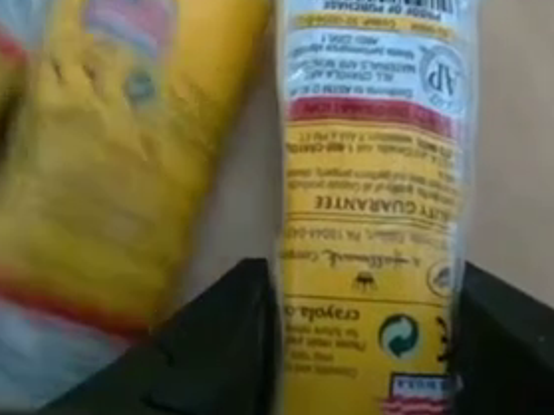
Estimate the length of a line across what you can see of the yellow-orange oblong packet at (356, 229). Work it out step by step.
Actual size: about 2.7 cm
Edge pixels: (280, 229), (464, 231)
Size in pixels = sqrt((464 - 280)^2 + (231 - 229)^2) = 184 px
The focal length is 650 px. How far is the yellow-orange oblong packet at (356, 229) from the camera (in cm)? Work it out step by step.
Depth = focal length * actual size / size in pixels = 650 * 2.7 / 184 = 9.5 cm
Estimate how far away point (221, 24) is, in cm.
10.0
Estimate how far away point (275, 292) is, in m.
0.095
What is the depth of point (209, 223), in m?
0.111
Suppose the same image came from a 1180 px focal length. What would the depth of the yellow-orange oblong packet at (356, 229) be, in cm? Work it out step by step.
Depth = focal length * actual size / size in pixels = 1180 * 2.7 / 184 = 17.3 cm
